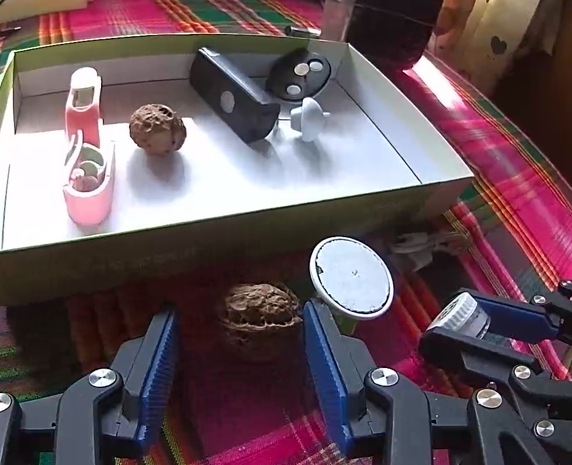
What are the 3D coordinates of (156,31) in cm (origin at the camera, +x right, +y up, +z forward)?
(-10.9, 17.7, 26.6)

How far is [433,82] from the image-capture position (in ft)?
1.191

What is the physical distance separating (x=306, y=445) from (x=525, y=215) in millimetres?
253

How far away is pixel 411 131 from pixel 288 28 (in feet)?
0.626

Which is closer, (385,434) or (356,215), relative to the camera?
(385,434)

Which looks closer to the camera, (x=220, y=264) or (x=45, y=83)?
(x=220, y=264)

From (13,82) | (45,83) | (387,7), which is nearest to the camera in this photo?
(13,82)

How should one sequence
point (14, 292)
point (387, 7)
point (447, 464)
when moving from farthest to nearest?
point (387, 7)
point (447, 464)
point (14, 292)

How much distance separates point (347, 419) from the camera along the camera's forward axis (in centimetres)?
7.3

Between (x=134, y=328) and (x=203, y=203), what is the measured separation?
0.068 metres

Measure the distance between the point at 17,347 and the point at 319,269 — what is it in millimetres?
114

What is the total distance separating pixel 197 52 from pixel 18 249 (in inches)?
6.82

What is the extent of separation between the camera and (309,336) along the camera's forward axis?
0.110m

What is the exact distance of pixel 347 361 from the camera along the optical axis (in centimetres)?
8.9

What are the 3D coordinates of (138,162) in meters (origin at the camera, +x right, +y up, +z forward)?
(-0.073, 0.035, 0.166)

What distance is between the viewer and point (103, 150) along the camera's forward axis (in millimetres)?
152

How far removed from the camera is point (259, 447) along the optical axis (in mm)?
110

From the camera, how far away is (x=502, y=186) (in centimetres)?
26.7

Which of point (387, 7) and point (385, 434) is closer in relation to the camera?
point (385, 434)

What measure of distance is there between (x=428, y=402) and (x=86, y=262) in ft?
0.356

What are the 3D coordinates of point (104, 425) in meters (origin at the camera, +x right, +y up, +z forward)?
(-0.038, -0.043, 0.064)

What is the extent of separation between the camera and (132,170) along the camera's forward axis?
0.163 metres

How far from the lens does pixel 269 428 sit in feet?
0.377
